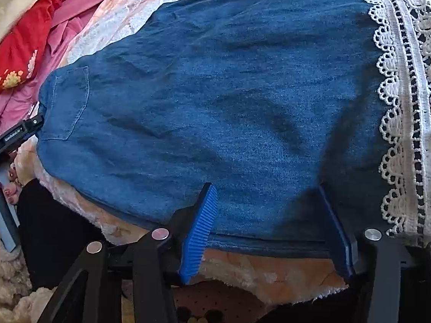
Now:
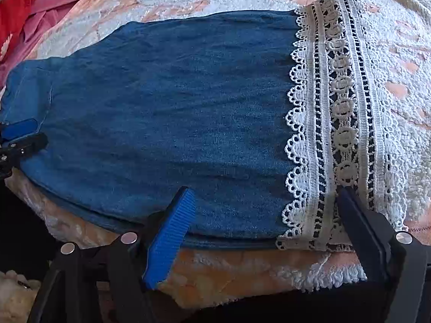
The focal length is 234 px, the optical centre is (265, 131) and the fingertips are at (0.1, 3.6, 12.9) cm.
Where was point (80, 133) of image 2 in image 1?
[131, 133]
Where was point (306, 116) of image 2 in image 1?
[401, 86]
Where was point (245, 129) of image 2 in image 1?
[335, 113]
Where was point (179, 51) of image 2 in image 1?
[232, 24]
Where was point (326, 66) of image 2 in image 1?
[412, 27]
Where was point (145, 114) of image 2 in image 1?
[207, 102]
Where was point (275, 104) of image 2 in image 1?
[364, 79]
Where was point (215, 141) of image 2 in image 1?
[308, 133]
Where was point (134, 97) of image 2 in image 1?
[189, 84]
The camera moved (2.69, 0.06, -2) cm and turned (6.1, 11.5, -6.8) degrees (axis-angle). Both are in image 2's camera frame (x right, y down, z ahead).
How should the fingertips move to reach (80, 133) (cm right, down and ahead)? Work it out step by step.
In image 1: (131, 133)
Lens distortion: too large to triangulate
Estimated depth ≈ 16.5 cm
Right of the camera ≈ -17.1 cm
Down from the camera ≈ 0.2 cm
From the fingertips = (right, down, depth) - fingertips = (-17.1, 0.2, 16.5) - (0.1, 3.6, 12.9) = (-17.2, -3.4, 3.6) cm
Is that point where the fingertips would close? no
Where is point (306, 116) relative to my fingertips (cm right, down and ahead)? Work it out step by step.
In image 1: (401, 86)
Lens distortion: too large to triangulate
Estimated depth ≈ 13.9 cm
Right of the camera = (x - centre x) * depth / focal length = (306 - 265) * 13.9 / 234 = 2.4 cm
Down from the camera = (y - centre y) * depth / focal length = (116 - 131) * 13.9 / 234 = -0.9 cm
From the fingertips = (right, down, depth) - fingertips = (2.4, -0.9, 13.9) - (0.1, 3.6, 12.9) = (2.3, -4.5, 1.0) cm
Is that point where the fingertips would close? no
